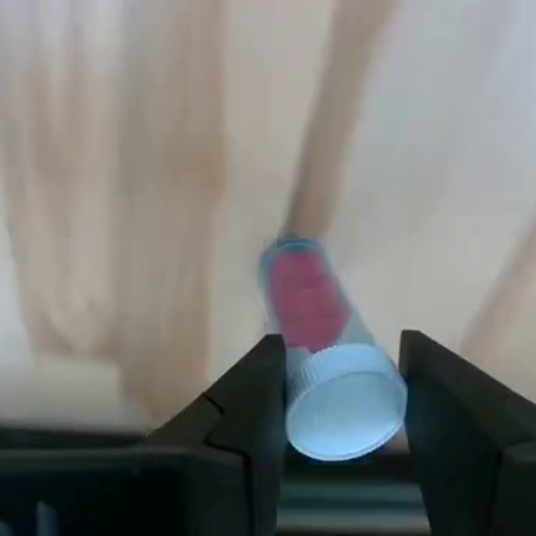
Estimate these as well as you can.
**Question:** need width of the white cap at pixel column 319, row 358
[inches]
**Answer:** 0.9in.

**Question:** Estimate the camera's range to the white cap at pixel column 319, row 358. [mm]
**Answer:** 90mm.

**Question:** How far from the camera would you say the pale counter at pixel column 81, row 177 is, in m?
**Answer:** 0.128m.

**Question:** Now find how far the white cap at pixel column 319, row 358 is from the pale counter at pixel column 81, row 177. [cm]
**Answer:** 8.3cm.

